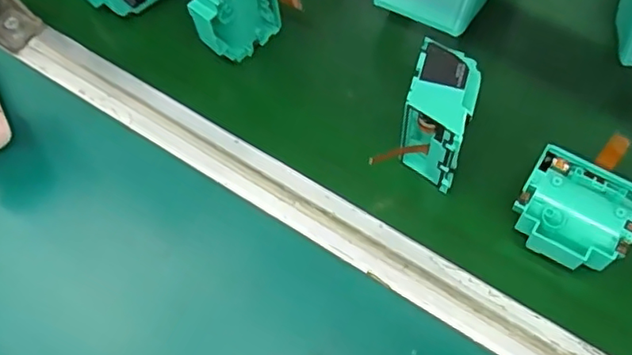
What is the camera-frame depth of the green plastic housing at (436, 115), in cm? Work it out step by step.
Edges: (457, 50), (420, 175)
Real span across the line of sight: about 9.0 cm
Span in pixels = sqrt((457 - 420)^2 + (175 - 50)^2) = 130 px
Focal length: about 560 px
Distance from the camera = focal length * real span / span in pixels = 560 * 9.0 / 130 = 38.8 cm
